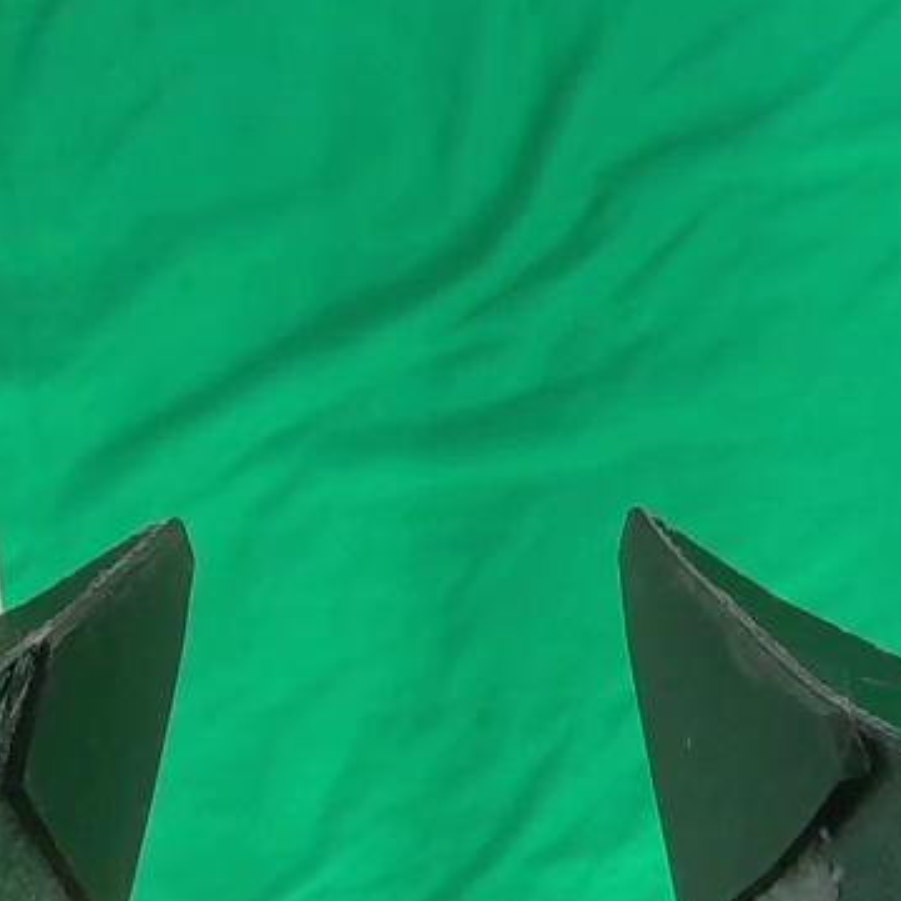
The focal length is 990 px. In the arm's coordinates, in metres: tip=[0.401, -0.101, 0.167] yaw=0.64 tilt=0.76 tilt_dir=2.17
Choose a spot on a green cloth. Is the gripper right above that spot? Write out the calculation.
Green cloth: pixel (427, 209)
Spot straight below the gripper: (383, 422)
Offset right in the image ≈ 0.014 m
Offset up in the image ≈ 0.063 m
Image right, in the arm's axes = (cos(yaw), sin(yaw)) = (cos(0.64), sin(0.64)) = (0.802, 0.597)
Image up, in the arm's axes = (-sin(yaw), cos(yaw)) = (-0.597, 0.802)
Move = offset right × image right + offset up × image up = 0.014 × (0.802, 0.597) + 0.063 × (-0.597, 0.802) = (-0.026, 0.059) m
New position = tip + move = (0.401, -0.101) + (-0.026, 0.059) = (0.375, -0.042) m
Distance to move = √((-0.026)² + 0.059²) = 0.064 m
Lined up (within 0.02 m)? 0.064 ≥ 0.02, so no
